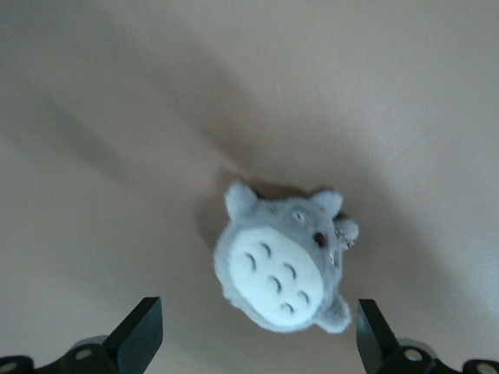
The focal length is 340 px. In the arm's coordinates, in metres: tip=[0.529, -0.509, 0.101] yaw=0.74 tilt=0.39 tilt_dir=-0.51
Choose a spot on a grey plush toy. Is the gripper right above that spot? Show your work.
Grey plush toy: pixel (279, 252)
Spot straight below the gripper: (251, 248)
Error right in the image ≈ 0.016 m
Error up in the image ≈ -0.001 m
Image right, in the arm's axes = (cos(yaw), sin(yaw)) = (cos(0.74), sin(0.74)) = (0.738, 0.674)
Image up, in the arm's axes = (-sin(yaw), cos(yaw)) = (-0.674, 0.738)
Move = error right × image right + error up × image up = 0.016 × (0.738, 0.674) + (-0.001) × (-0.674, 0.738) = (0.012, 0.010) m
New position = tip + move = (0.529, -0.509) + (0.012, 0.010) = (0.541, -0.499) m
Distance to move = √(0.012² + 0.010²) = 0.016 m
Lined up (within 0.02 m)? 0.016 < 0.02, so yes
